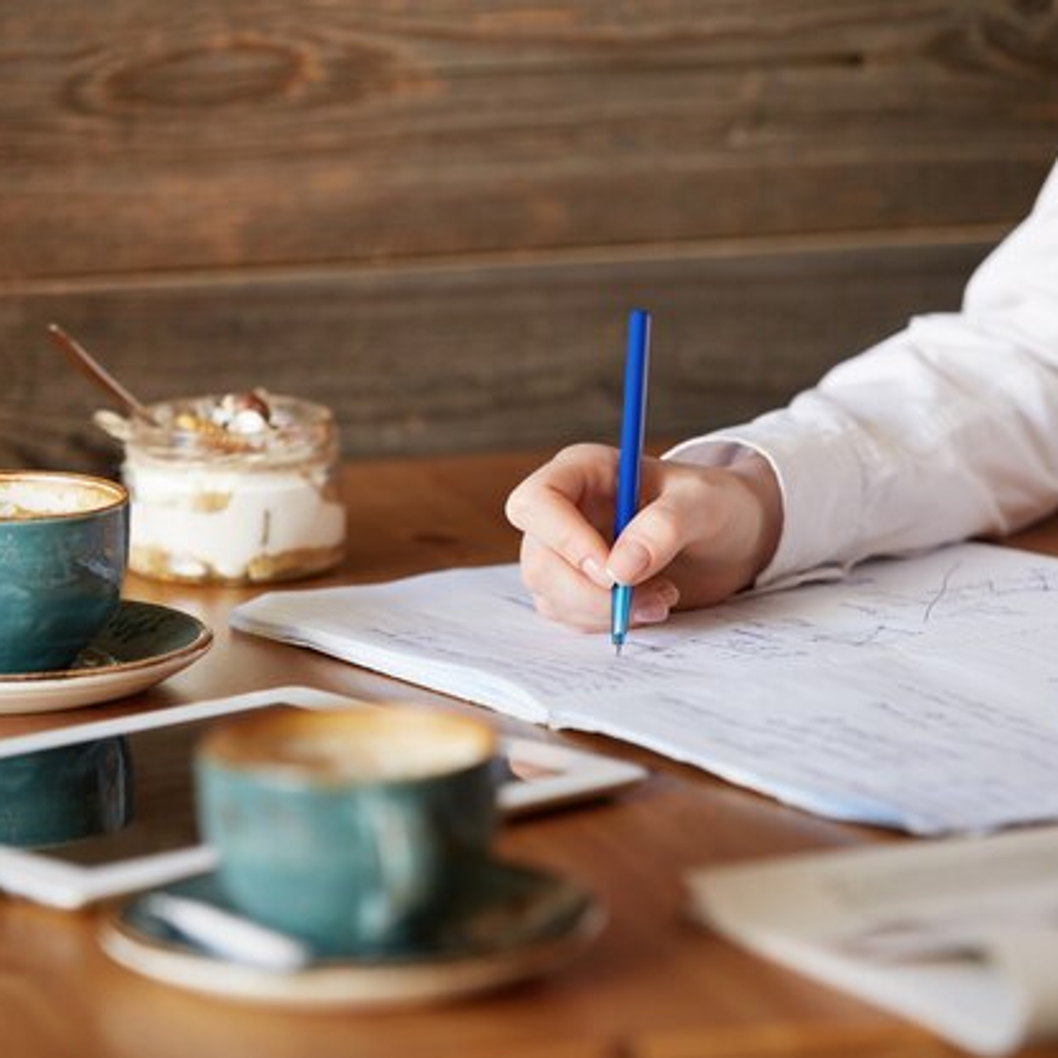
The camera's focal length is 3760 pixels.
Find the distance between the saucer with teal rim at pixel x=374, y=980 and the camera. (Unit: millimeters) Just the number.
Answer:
1097
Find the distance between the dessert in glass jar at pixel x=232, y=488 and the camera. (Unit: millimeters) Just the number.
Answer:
1628
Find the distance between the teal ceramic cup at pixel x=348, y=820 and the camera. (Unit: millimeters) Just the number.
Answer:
1083
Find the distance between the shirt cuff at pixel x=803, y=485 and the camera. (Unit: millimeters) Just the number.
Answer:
1628
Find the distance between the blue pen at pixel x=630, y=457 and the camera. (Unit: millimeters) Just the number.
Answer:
1507
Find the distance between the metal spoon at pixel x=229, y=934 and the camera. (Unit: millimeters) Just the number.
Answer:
1121
